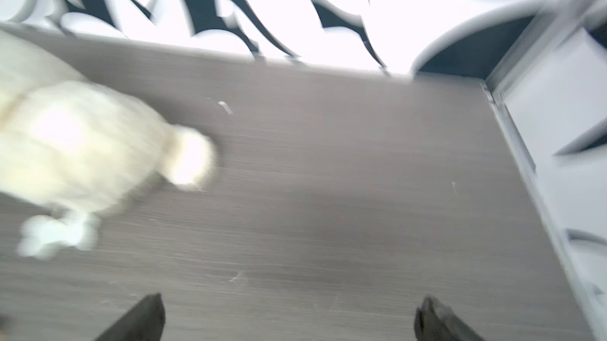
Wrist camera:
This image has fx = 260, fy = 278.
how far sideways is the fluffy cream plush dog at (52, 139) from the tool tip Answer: 0.177 meters to the left
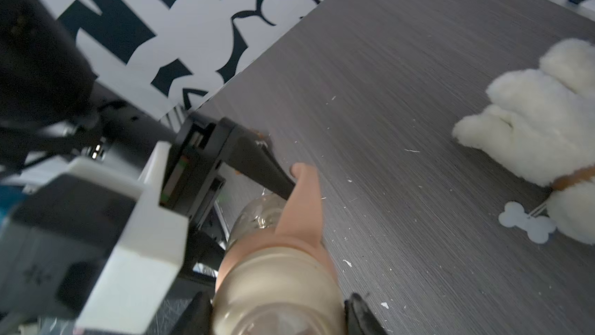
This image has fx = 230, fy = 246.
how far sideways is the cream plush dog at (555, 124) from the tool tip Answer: 0.300 meters to the right
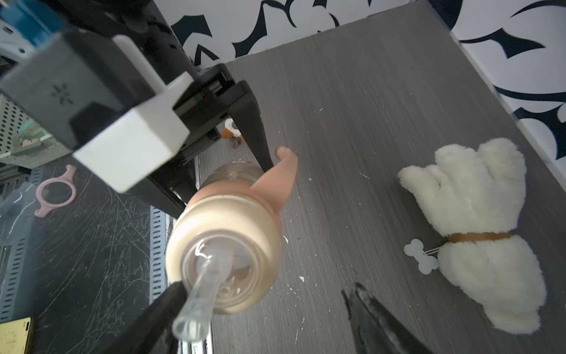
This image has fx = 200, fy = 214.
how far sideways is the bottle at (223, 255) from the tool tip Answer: 0.023 meters to the left
